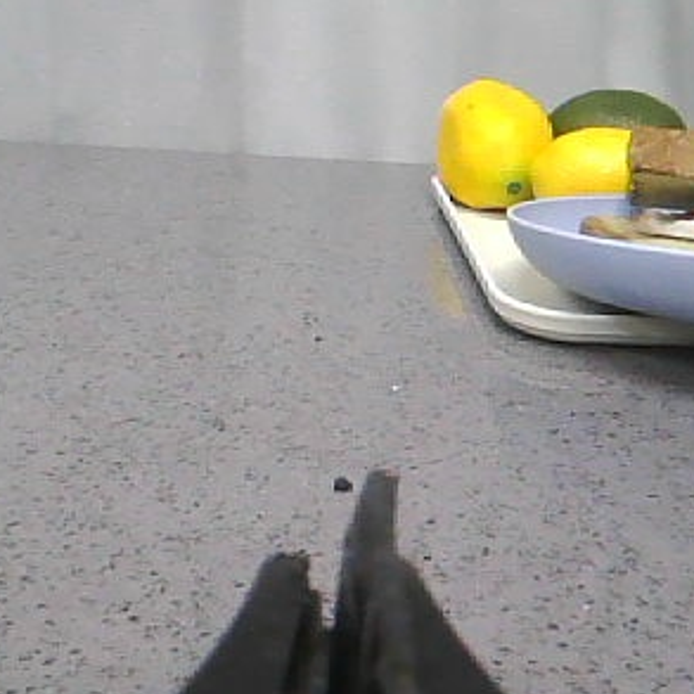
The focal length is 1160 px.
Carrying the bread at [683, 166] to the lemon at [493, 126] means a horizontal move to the left in the frame.
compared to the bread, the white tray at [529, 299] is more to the left in this shot.
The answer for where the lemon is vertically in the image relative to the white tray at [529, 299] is up.
